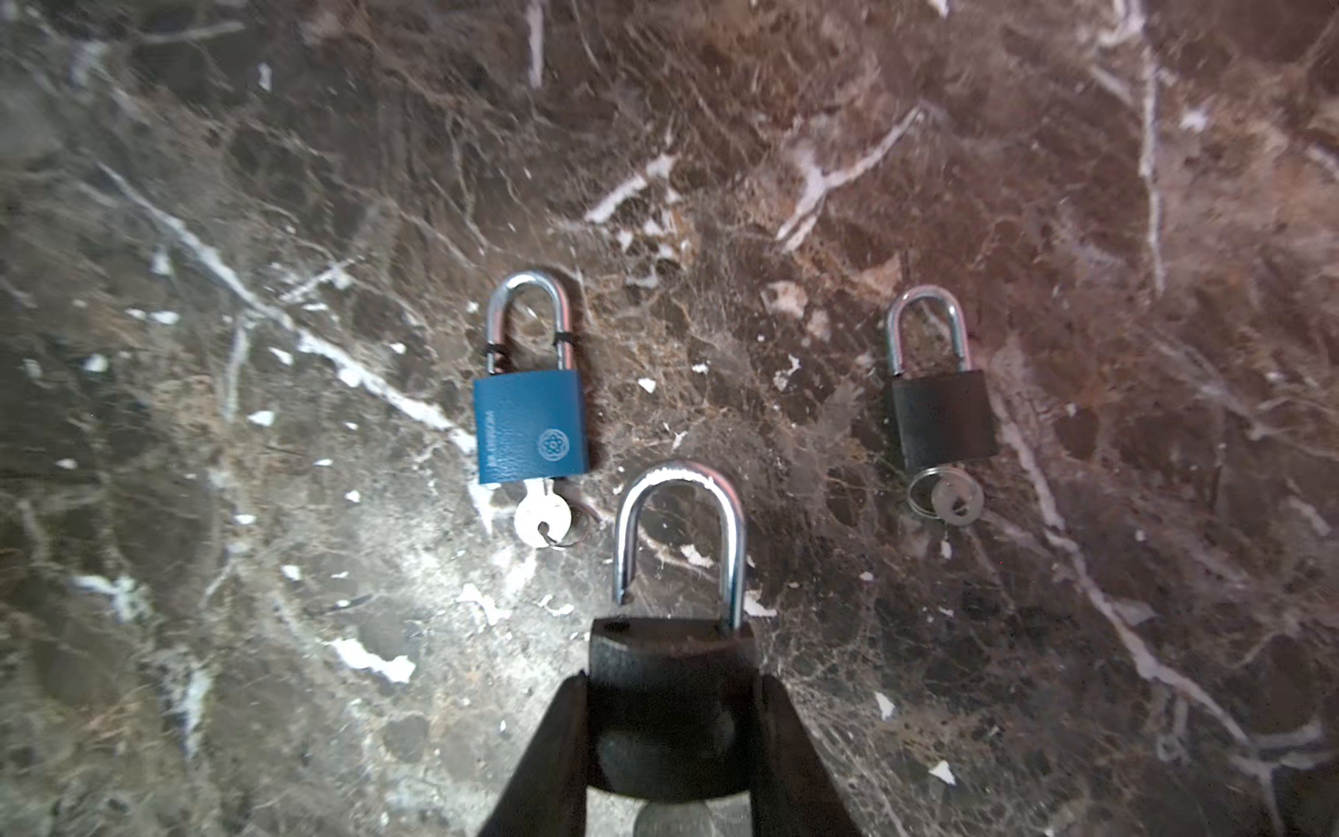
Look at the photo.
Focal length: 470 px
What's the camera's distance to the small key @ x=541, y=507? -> 16.2 centimetres
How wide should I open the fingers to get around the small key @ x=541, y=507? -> 2.0 centimetres
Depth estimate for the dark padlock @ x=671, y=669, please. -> 8.2 centimetres
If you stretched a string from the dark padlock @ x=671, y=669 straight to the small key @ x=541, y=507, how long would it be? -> 9.2 centimetres
